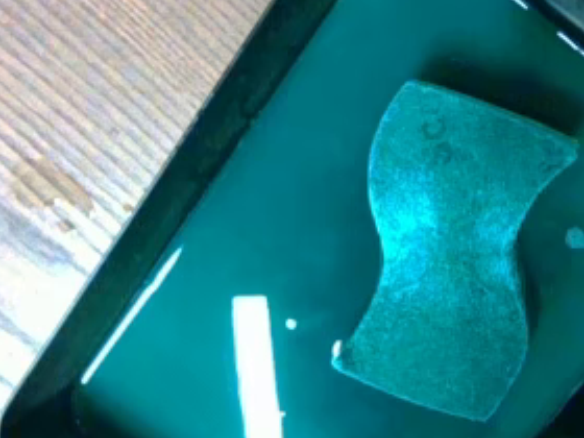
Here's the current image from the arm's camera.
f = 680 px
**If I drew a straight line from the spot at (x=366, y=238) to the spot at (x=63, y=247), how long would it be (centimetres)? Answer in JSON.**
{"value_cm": 12.8}

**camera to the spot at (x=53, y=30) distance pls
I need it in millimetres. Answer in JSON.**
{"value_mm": 294}

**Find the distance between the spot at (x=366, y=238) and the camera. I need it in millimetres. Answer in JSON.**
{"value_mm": 278}

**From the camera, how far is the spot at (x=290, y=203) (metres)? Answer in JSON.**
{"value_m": 0.283}

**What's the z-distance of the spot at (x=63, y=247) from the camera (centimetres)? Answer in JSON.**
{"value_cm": 30.7}

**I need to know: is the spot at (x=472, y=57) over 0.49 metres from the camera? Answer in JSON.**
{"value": false}

